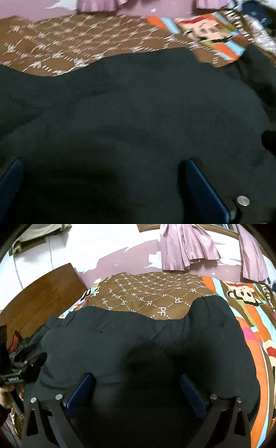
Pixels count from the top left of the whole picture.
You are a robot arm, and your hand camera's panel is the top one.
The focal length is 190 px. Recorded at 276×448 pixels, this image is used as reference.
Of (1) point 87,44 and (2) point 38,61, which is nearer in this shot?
(2) point 38,61

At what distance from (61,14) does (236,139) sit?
3.325 ft

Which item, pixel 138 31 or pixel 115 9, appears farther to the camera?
pixel 115 9

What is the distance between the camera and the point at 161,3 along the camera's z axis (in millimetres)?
1023

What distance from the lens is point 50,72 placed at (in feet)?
1.197

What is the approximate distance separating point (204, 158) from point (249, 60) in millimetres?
207

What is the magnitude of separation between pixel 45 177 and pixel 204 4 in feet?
4.290

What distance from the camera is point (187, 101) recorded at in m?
0.161

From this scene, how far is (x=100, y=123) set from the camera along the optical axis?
0.132 meters

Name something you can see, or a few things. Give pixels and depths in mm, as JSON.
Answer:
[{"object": "patterned bedspread", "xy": [88, 42], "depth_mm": 616}, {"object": "dark garment", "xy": [100, 119], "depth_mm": 134}]

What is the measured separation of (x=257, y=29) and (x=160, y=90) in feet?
4.035

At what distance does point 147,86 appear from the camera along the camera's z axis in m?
0.168

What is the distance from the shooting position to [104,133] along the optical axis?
0.125 m

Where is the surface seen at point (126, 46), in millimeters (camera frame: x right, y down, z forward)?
(-29, -183, 510)

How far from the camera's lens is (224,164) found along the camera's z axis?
131 millimetres

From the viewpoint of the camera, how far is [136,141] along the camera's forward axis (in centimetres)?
12.6

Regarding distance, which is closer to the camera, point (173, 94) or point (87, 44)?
point (173, 94)

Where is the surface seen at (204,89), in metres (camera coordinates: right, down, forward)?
(0.065, -0.021, 0.176)
